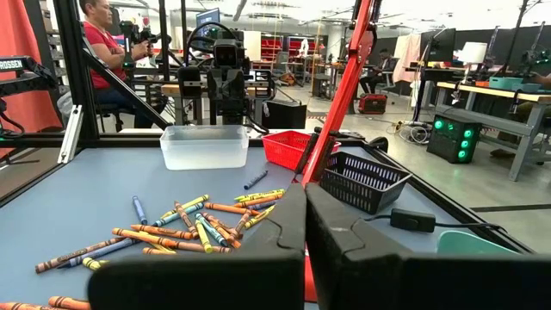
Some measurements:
### Determine whether the brown crayon at pixel 45,266 is positioned to the right of the gripper in the frame. (yes/no)
No

### Compute the distance from the fingertips to the black basket at pixel 372,192. I need it in millimeters. No need to be exact.
353 millimeters

### Compute the x-y correction (end-effector frame, no approach) needed to point the gripper at the orange crayon at pixel 148,238. I need it in millimeters. No need to be exact.
172 millimeters to the left, then 164 millimeters down

### How far does the hand have to reach forward to get level with the brown crayon at pixel 45,266 (millimeters)? No need to be exact.
147 millimeters

